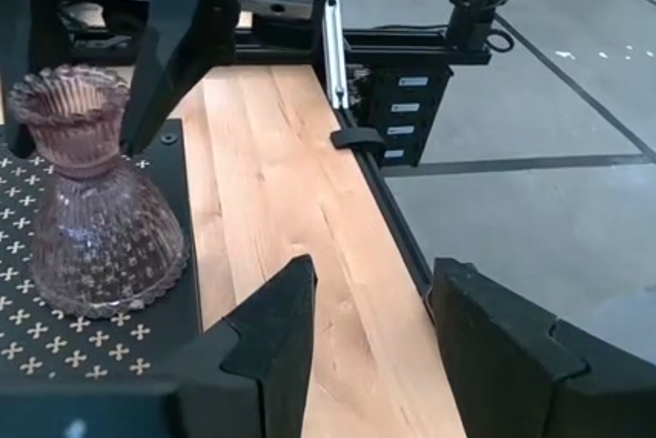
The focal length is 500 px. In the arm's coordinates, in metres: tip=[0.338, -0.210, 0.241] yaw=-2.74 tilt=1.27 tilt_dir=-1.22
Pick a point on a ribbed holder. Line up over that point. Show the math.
Ribbed holder: pixel (88, 192)
Where the gripper would land: below the picture
Offset right in the picture ≈ -0.098 m
Offset up in the picture ≈ 0.079 m
Picture right, in the arm's axes = (cos(yaw), sin(yaw)) = (cos(-2.74), sin(-2.74)) = (-0.920, -0.391)
Picture up, in the arm's axes = (-sin(yaw), cos(yaw)) = (0.391, -0.920)
Move = offset right × picture right + offset up × picture up = -0.098 × (-0.920, -0.391) + 0.079 × (0.391, -0.920) = (0.121, -0.034) m
Target = tip + move = (0.338, -0.210) + (0.121, -0.034) = (0.459, -0.244) m
Distance to move = √(0.121² + (-0.034)²) = 0.126 m
Already lined up (within 0.02 m)? 0.126 ≥ 0.02, so no
